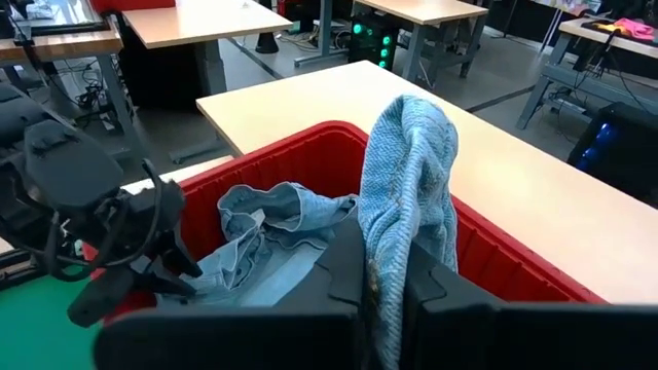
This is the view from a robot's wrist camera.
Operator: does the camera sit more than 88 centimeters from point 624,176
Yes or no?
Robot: yes
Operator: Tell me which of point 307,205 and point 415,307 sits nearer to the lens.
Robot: point 415,307
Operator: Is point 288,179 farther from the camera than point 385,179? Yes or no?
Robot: yes
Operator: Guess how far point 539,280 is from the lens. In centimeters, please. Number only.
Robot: 38.7
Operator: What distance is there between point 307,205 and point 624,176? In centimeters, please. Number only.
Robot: 179.6
